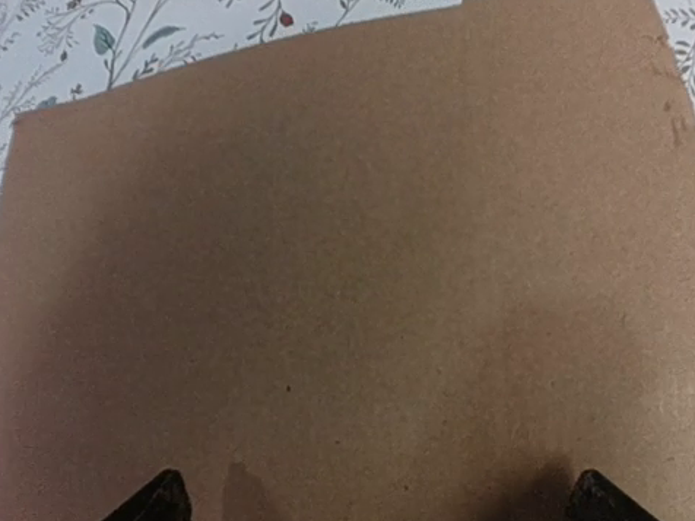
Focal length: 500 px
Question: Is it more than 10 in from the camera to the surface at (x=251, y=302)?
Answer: No

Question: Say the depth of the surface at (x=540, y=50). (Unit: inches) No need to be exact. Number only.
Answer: 5

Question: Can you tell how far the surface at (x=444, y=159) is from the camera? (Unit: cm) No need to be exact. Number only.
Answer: 12

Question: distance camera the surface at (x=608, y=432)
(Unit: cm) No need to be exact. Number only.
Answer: 10

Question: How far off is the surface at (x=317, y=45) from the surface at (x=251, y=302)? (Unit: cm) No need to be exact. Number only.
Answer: 8

